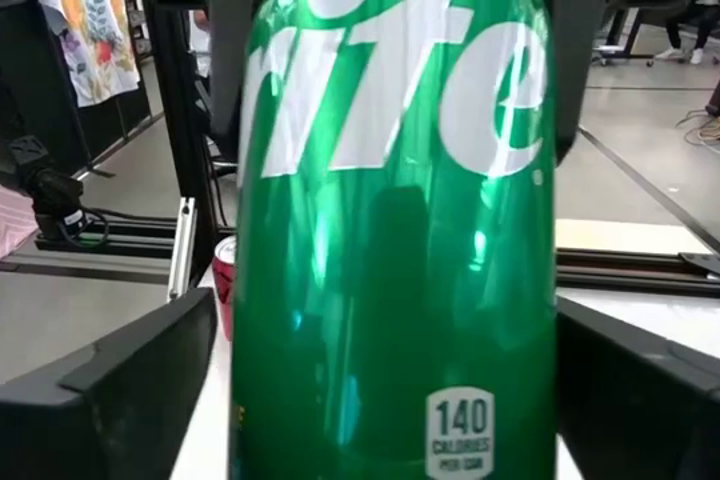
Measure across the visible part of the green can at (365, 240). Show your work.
Real span ~ 5.8 cm
Edges: (239, 240), (552, 240)
Span in the image = 552 - 239 = 313 px
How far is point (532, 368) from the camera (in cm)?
7.3
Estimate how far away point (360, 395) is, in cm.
6.9
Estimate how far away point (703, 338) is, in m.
0.506
